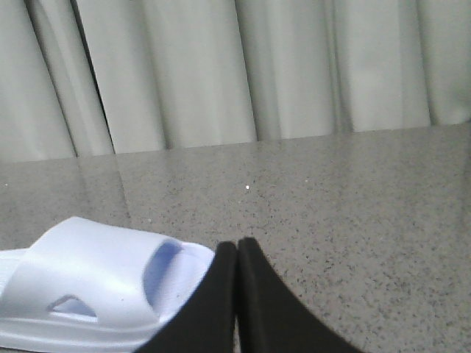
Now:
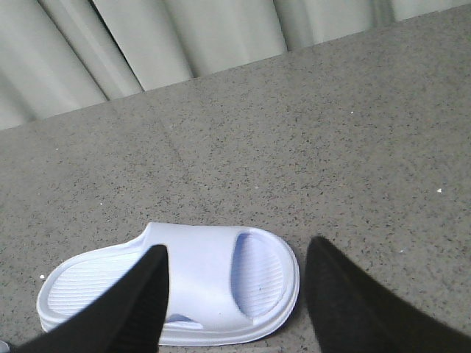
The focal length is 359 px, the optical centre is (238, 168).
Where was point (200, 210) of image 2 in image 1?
hidden
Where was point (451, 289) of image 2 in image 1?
[387, 317]
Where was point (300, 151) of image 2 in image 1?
[252, 202]
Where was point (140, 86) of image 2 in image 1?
[112, 149]
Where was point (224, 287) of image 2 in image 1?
[136, 276]
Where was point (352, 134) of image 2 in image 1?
[304, 194]
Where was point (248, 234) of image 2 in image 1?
[180, 249]
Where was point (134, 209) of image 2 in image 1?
hidden
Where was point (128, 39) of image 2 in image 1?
[114, 101]
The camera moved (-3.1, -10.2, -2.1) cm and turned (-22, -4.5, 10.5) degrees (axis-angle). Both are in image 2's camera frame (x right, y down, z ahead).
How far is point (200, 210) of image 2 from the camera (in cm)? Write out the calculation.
In image 1: hidden, so can't triangulate
Depth ~ 38.9 cm
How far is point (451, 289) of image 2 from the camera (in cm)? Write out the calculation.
In image 1: (387, 317)
Lens distortion: small
Corrected for the turn = (387, 317) rotated by (22, 4.5, -10.5) degrees = (422, 144)
Parallax in y = 144 - 289 = -145 px
Pixels from centre = 144 - 168 = -24 px
Depth = (focal length * move down - pixels from centre * move ahead) / parallax = (359 * (-10.2) - (-24) * (-2.1)) / (-145) = (-3661.8 - 50.4) / (-145) = -3712.2 / (-145) = 25.6 cm
